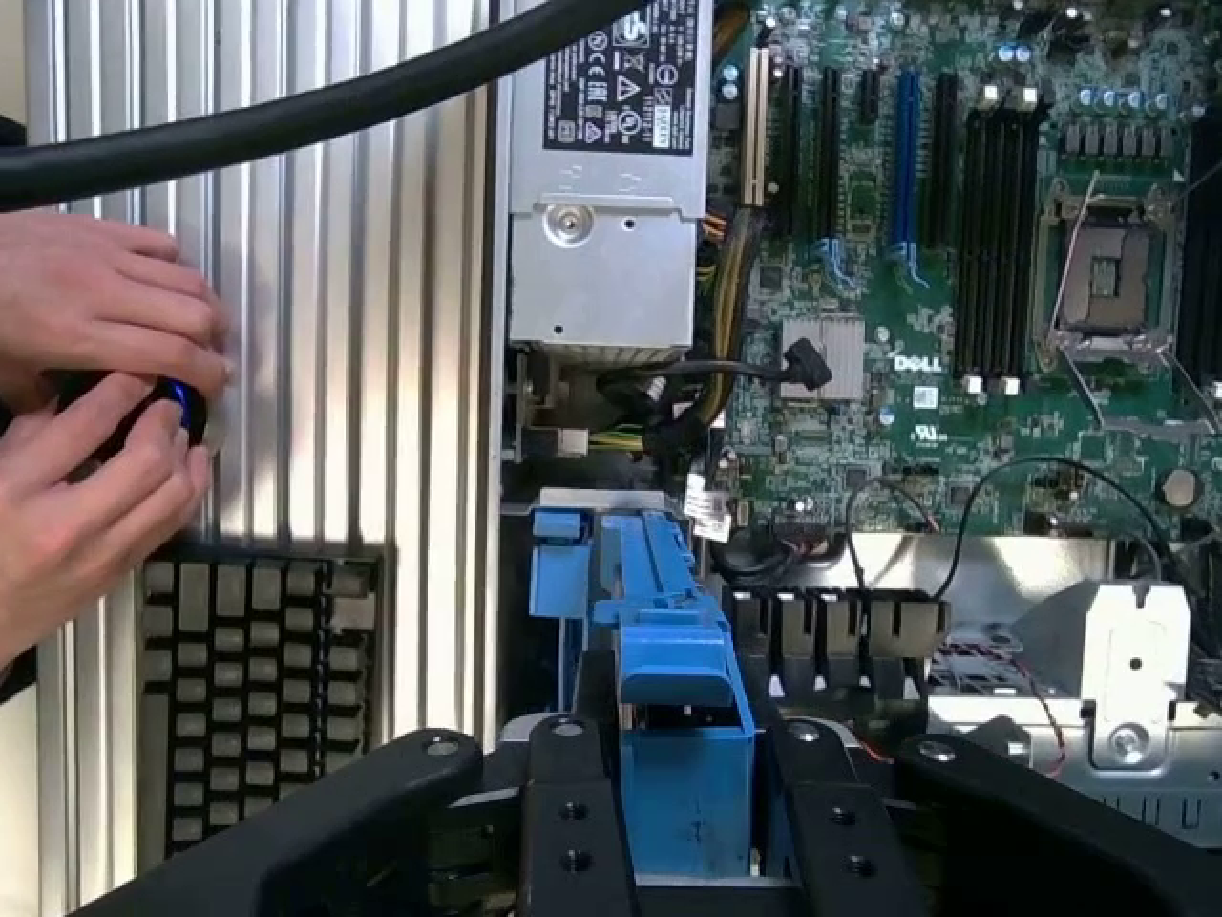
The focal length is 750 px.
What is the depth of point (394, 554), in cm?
42.8
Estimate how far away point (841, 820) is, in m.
0.09
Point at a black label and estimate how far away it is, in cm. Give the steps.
Pixel: (621, 86)
Edge pixels: (547, 75), (696, 78)
Span in the image = √((696 − 547)² + (78 − 75)²) = 149 px
Real span ≈ 5.0 cm
Distance = focal length × real span / span in the image = 750 × 5.0 / 149 = 25.2 cm
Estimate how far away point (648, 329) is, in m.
0.26
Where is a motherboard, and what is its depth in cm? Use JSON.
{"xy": [995, 195], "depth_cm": 39.9}
